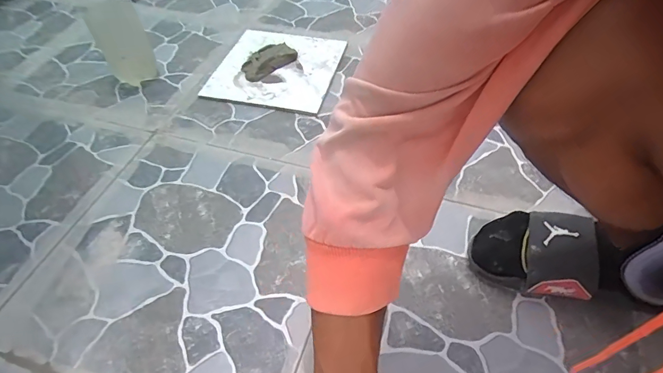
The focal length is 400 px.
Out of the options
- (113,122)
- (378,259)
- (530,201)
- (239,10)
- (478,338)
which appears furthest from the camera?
(239,10)

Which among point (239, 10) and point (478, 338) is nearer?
point (478, 338)

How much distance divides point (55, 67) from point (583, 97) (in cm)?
88.7

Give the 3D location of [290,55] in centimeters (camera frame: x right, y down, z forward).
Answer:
(-8.3, -26.8, 81.6)

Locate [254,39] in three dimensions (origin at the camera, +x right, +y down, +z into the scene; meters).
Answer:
(-0.165, -0.314, 0.851)

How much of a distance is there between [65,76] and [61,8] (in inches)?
8.98

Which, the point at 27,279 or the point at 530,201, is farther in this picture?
the point at 530,201

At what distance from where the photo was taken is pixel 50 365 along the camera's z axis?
465 millimetres

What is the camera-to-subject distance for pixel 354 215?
0.27 meters

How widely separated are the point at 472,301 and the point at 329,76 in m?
0.52

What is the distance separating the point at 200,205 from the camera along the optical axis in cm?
60.2

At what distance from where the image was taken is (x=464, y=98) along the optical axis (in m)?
0.23

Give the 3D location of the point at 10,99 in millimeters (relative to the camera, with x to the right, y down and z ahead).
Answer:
(-587, -160, 730)

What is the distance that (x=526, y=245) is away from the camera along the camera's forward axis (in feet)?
1.65

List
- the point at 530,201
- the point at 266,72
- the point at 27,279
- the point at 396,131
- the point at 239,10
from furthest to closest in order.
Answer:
the point at 239,10 > the point at 266,72 > the point at 530,201 > the point at 27,279 > the point at 396,131

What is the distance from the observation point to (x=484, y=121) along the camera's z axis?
23.1cm

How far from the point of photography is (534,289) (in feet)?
1.64

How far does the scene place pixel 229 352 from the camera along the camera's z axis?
0.47m

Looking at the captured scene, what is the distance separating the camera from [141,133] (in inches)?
27.26

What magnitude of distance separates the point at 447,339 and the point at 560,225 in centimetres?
20.1

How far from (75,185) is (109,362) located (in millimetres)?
291

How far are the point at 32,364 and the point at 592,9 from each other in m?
0.62

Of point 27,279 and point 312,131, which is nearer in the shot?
point 27,279
